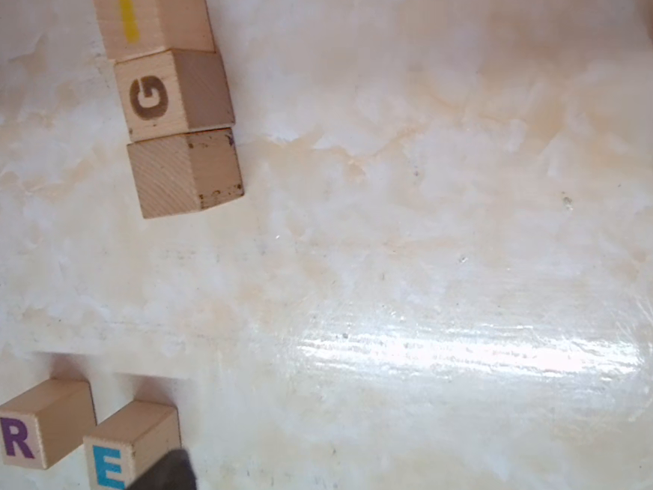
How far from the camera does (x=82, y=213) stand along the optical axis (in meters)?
0.288

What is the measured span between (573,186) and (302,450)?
0.175m

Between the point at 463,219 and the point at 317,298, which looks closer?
the point at 463,219

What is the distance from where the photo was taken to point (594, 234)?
17.7 cm

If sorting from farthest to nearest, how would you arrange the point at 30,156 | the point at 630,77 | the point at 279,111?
the point at 30,156 → the point at 279,111 → the point at 630,77

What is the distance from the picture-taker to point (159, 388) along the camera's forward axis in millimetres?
293

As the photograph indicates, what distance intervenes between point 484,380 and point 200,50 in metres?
0.177

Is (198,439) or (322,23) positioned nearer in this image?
(322,23)

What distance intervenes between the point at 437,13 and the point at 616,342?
13.9 cm

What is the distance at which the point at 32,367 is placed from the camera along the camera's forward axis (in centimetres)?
33.1

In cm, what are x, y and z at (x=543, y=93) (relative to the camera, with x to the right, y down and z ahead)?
(8.2, -5.3, 17.3)

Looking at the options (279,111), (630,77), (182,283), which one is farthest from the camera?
(182,283)

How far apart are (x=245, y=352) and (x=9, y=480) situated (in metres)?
0.197

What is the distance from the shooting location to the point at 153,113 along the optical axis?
216 millimetres

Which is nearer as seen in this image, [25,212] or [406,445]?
[406,445]

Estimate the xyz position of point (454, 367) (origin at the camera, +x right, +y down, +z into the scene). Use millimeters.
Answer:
(57, 49, 216)

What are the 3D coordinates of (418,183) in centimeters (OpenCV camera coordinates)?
(3.9, -2.4, 20.4)

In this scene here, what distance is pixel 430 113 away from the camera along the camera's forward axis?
195 millimetres

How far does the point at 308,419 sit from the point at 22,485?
8.10 inches

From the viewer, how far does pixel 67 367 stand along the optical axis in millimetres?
319

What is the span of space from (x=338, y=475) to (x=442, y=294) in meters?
0.103

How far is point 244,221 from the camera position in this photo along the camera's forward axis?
246mm

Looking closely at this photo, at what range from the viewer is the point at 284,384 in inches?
10.15
